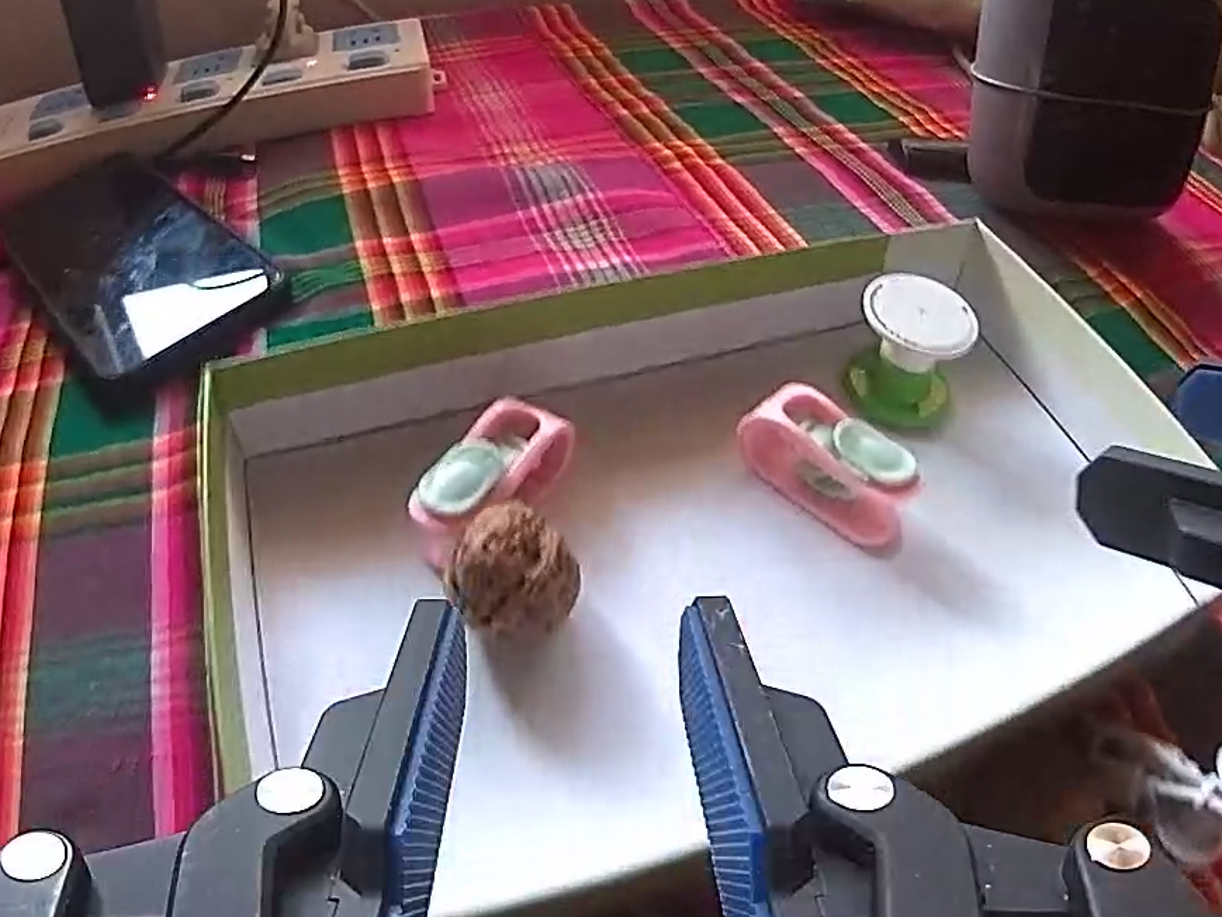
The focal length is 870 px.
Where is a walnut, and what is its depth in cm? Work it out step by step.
Pixel: (511, 577)
Endpoints: (476, 516), (545, 629)
Size in pixels = √((545 - 476)² + (629 - 516)²) = 132 px
True size ≈ 2.8 cm
Depth = focal length · true size / size in pixels = 870 · 2.8 / 132 = 18.5 cm
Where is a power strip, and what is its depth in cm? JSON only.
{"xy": [362, 75], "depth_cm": 37.5}
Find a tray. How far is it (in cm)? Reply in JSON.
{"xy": [994, 615], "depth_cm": 19.7}
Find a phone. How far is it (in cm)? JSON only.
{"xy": [144, 284], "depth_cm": 28.3}
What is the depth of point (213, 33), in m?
0.48
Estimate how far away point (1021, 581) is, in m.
0.20
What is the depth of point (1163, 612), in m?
0.19
